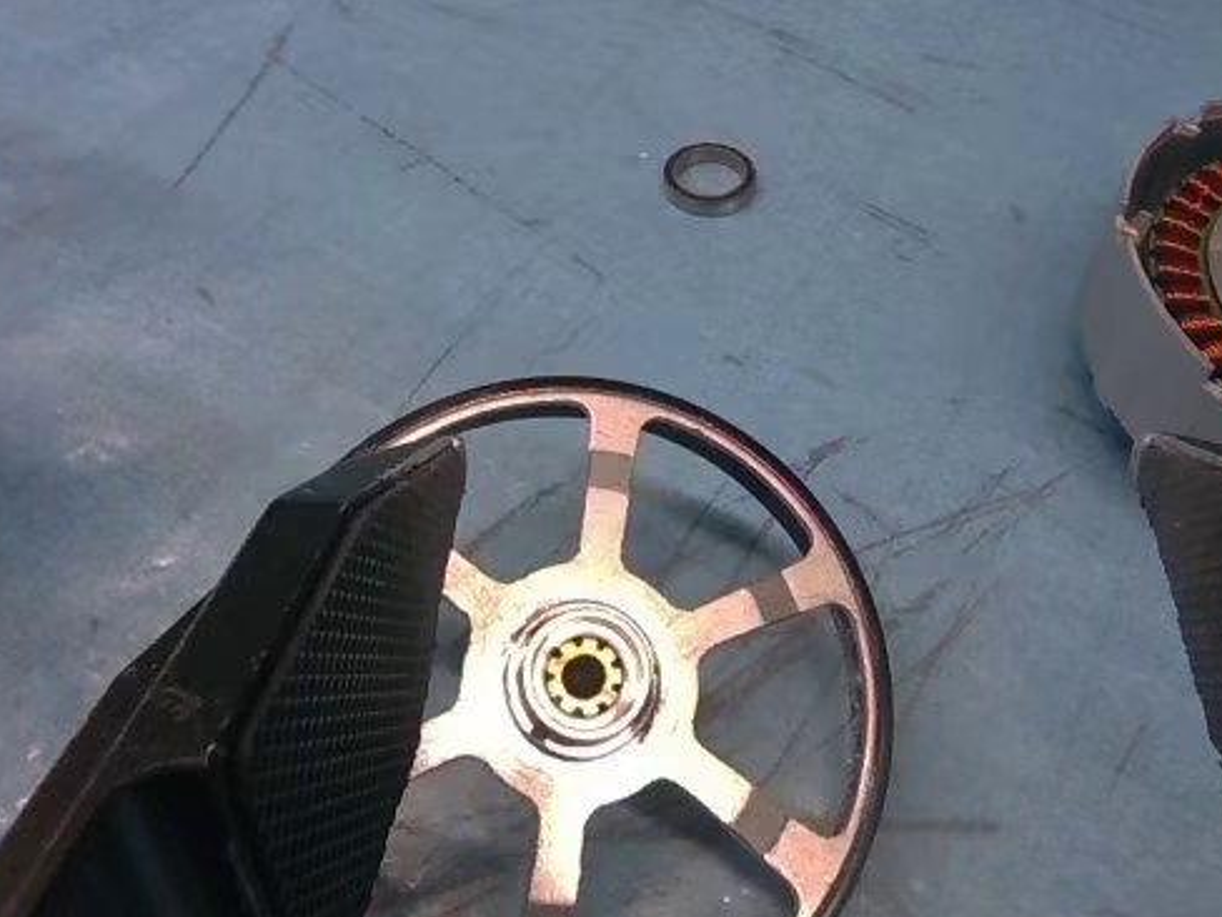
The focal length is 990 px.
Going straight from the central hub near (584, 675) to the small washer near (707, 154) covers 13 centimeters.
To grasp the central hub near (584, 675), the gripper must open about 2 centimeters.
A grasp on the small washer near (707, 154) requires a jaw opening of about 2 centimeters.
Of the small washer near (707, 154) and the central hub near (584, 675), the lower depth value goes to the central hub.
